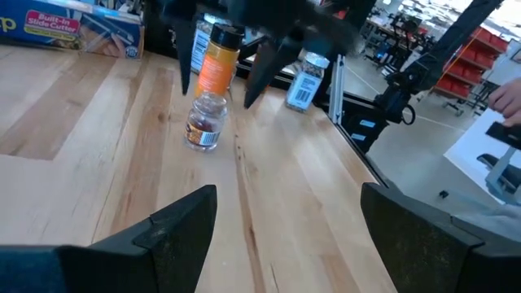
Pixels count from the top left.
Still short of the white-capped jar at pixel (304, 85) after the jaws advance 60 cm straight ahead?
no
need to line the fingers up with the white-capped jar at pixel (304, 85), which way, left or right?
It's right for the white-capped jar at pixel (304, 85).
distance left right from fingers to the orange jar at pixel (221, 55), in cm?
Maybe 6.8 cm left.
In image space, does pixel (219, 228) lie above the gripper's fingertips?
No.
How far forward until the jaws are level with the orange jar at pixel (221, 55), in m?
0.299 m more.
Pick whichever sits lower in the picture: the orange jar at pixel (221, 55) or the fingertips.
In the picture, the fingertips appear lower than the orange jar at pixel (221, 55).
